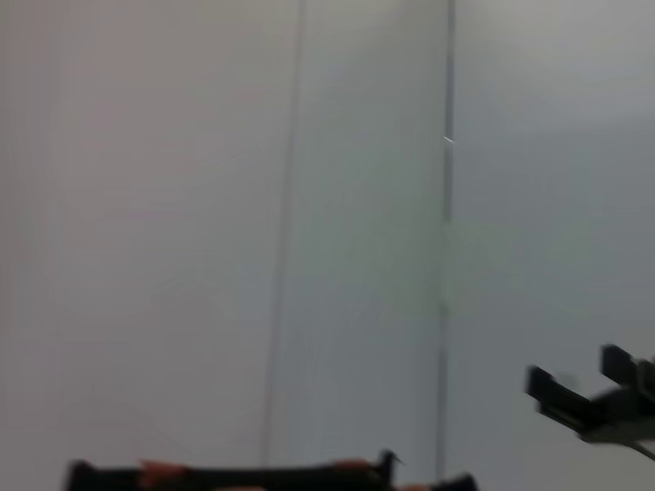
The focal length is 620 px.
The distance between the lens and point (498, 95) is 0.996 metres.
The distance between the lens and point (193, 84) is 0.625 metres.
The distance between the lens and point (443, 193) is 1.009 metres.
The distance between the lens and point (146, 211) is 0.577 metres.
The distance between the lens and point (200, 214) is 0.626 metres.
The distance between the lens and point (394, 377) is 0.871 metres.
